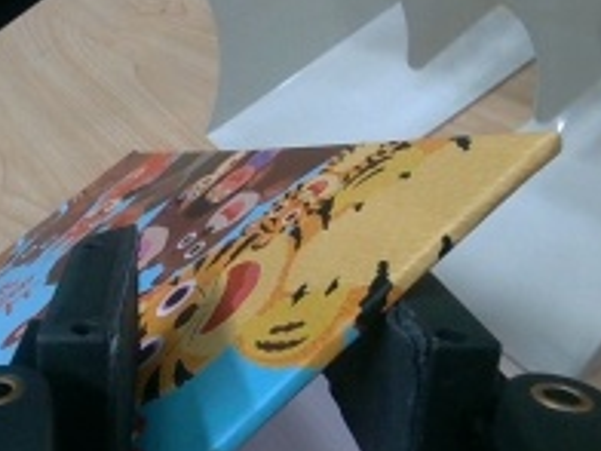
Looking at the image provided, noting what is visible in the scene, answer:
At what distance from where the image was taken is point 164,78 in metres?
0.381

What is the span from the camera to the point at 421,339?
7.9 cm

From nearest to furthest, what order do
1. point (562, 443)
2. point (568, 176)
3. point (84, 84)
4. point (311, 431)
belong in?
point (562, 443) < point (311, 431) < point (568, 176) < point (84, 84)

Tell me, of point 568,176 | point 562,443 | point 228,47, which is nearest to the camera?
point 562,443

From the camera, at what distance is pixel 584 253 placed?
23.4cm

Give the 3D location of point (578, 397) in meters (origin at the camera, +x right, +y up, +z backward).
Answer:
(0.030, -0.019, -0.079)

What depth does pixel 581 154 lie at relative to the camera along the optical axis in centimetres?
26.3

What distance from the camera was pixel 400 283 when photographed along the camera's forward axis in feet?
0.290

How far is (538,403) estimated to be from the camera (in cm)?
7.6

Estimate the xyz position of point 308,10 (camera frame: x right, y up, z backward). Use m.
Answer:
(0.002, 0.103, -0.331)

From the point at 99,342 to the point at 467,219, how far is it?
52 millimetres

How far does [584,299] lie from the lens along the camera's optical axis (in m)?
0.222

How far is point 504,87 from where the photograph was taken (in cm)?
29.9

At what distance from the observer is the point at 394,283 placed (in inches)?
3.46

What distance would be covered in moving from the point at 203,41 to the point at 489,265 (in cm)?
23.1

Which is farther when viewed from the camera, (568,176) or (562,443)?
(568,176)

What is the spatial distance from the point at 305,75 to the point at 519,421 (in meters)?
0.286

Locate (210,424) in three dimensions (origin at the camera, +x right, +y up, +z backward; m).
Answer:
(-0.011, -0.025, -0.081)

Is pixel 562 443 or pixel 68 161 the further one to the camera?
pixel 68 161

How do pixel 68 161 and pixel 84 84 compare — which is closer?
pixel 68 161

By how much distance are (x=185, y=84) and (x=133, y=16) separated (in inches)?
4.45

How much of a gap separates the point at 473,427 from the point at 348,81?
0.265 metres

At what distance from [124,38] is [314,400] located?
0.998 ft
